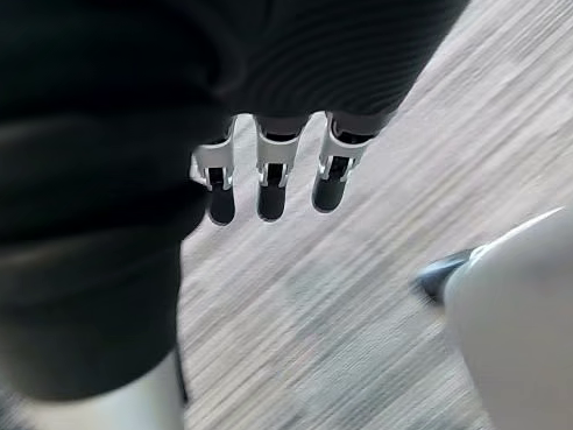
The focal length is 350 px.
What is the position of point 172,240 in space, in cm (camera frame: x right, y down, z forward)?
(-2.0, 0.5, 6.0)

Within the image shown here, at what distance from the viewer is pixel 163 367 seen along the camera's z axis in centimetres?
7.2

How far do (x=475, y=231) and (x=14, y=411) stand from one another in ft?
2.995

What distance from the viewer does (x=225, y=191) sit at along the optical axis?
0.547 feet

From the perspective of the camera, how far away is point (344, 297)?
1.854ft

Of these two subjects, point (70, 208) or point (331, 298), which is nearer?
point (70, 208)

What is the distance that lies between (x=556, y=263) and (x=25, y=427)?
2.897 feet

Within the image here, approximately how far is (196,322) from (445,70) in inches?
23.01

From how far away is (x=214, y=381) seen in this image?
578mm

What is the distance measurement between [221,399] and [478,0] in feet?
2.523

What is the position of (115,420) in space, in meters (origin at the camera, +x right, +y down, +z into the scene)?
(-0.036, 0.044, 0.069)

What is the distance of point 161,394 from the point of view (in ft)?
0.244

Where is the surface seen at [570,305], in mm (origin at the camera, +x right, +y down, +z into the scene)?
(135, 44, 180)

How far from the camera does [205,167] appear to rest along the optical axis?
14.5cm

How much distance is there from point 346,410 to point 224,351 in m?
0.214

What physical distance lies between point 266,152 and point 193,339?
53.7 cm

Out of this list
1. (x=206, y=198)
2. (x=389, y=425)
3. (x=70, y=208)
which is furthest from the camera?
(x=389, y=425)

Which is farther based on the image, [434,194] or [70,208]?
[434,194]

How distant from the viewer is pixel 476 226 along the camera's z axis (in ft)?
1.803

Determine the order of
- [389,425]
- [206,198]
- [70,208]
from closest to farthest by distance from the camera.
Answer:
[70,208] < [206,198] < [389,425]

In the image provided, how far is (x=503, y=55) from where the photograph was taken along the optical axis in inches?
23.22

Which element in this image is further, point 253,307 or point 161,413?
point 253,307

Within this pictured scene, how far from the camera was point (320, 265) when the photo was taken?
58.1 cm
